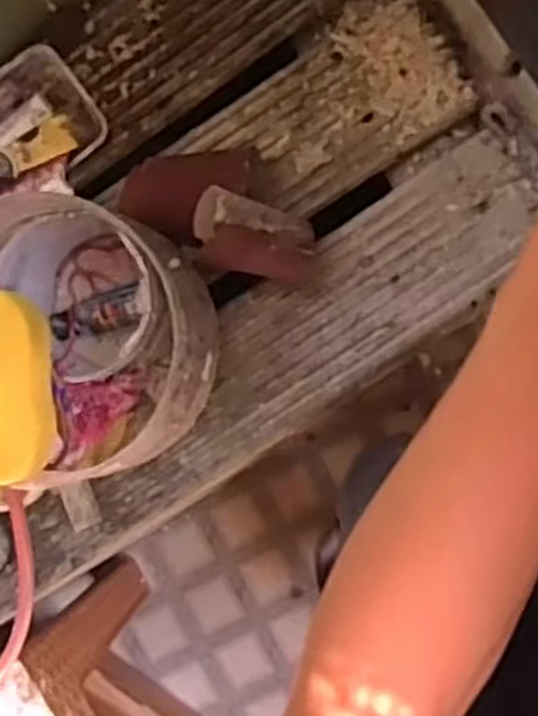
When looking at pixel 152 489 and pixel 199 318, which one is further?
pixel 152 489

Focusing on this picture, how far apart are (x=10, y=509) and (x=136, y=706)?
0.60 metres

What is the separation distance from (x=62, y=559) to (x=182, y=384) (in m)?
0.30

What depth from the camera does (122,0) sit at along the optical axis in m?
0.98

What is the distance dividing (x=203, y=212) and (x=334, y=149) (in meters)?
0.18

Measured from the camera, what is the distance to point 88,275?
959 mm

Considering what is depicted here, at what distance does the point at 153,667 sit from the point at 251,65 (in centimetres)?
101.4

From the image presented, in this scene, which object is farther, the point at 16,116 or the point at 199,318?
the point at 16,116

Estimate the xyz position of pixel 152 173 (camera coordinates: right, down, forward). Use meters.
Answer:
(-0.115, -0.182, 0.927)

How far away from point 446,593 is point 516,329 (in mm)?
102

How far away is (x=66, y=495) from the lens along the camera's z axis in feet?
3.18

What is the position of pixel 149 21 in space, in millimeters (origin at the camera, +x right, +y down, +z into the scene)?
(-123, -346, 974)

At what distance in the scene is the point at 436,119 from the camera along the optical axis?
95.1 centimetres

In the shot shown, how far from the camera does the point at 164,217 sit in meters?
0.92

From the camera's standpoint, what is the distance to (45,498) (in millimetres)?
1005

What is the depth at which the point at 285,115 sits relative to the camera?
97.2cm

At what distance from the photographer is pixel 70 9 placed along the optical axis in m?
0.97

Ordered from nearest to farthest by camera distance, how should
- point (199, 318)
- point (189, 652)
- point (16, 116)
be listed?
point (199, 318)
point (16, 116)
point (189, 652)

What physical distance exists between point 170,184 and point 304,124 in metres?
0.16

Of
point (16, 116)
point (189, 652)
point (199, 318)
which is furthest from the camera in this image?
point (189, 652)

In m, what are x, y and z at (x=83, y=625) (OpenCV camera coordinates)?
(-0.255, 0.367, 1.284)

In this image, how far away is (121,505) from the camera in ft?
3.22

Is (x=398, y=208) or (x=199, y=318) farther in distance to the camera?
(x=398, y=208)
